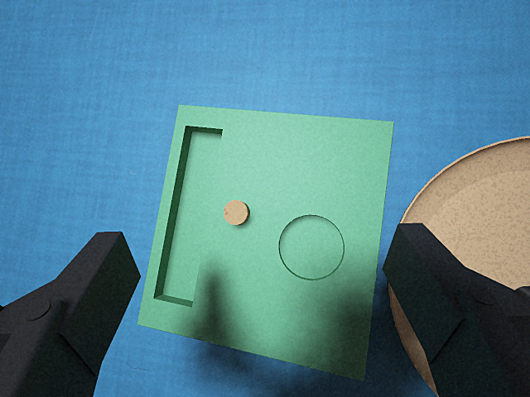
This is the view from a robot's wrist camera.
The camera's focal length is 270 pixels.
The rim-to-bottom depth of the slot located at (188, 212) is 10 millimetres.
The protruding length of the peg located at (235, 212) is 6 millimetres.
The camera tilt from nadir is 11 degrees.
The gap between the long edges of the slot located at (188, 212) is 24 millimetres.
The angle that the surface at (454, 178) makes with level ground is 24 degrees.
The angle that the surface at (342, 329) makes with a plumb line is 90 degrees.
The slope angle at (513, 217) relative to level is 0 degrees.
